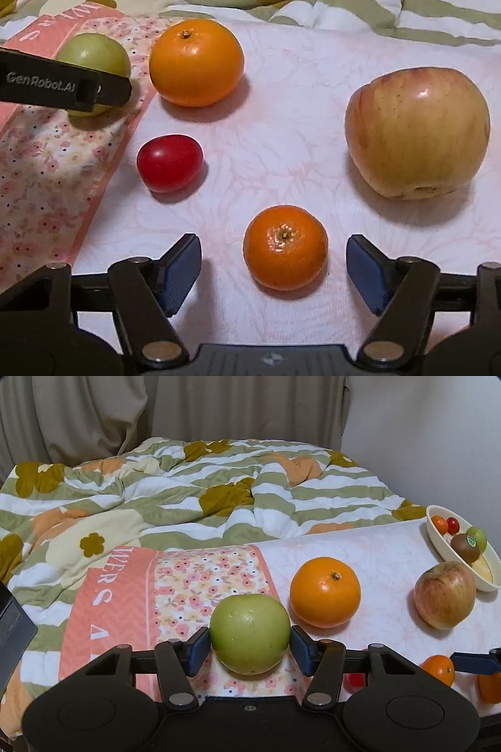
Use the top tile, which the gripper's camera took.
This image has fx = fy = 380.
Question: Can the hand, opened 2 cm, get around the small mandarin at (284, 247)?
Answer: no

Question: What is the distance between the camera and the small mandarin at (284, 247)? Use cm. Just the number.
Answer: 15.1

